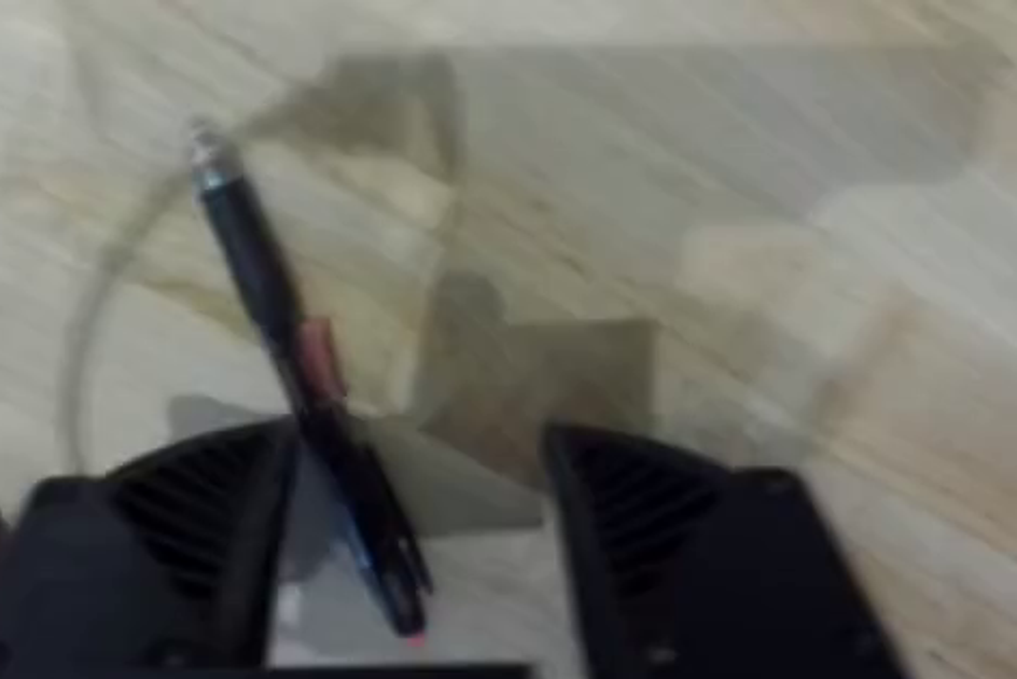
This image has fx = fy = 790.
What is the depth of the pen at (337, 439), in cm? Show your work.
Physical size: about 14.3 cm
Opposite edges: (199, 122), (420, 629)
Size in pixels = sqrt((420 - 199)^2 + (629 - 122)^2) = 553 px
Depth = focal length * physical size / size in pixels = 790 * 14.3 / 553 = 20.4 cm
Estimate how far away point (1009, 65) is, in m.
0.181
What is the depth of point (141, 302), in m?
0.199
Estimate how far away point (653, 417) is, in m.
0.204
